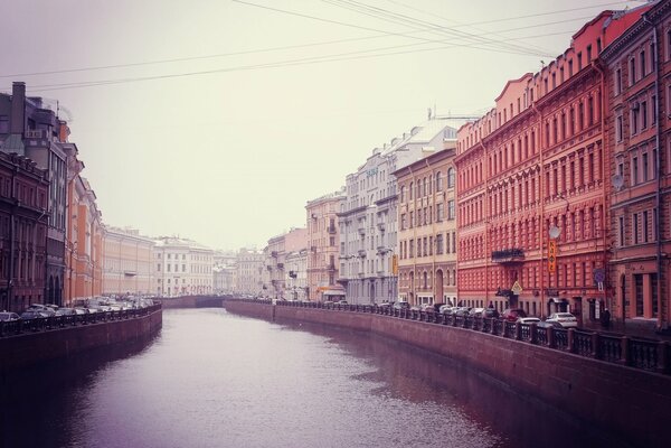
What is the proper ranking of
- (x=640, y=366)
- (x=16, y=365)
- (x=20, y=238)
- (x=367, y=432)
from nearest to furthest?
(x=640, y=366), (x=367, y=432), (x=16, y=365), (x=20, y=238)

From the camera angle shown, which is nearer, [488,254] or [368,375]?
[368,375]

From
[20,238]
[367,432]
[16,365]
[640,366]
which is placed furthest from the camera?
[20,238]

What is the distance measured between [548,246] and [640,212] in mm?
11416

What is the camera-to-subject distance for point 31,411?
1298 inches

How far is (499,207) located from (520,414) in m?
41.8

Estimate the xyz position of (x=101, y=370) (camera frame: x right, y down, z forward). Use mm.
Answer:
(-12185, 7590, 48750)

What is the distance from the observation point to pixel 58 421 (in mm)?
31594

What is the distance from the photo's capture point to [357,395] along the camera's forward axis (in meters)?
39.2

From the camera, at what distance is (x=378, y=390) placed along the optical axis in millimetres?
40969

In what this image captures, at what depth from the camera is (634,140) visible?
1842 inches

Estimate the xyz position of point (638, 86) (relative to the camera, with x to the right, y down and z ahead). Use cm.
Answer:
(1483, -672, 4597)

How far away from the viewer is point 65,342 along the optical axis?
47938 mm

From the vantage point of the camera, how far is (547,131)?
61.0 metres

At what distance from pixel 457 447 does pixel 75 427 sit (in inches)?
495

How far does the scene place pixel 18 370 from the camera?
38375 mm

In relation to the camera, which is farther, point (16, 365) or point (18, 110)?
point (18, 110)

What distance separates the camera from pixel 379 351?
62.8 m

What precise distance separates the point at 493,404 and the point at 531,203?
31373mm

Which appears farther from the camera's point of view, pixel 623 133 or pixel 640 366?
pixel 623 133

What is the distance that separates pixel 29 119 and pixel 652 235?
2156 inches

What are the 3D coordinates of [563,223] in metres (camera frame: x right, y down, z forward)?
(14.15, -0.03, 58.28)

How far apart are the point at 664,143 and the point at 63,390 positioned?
28896 millimetres
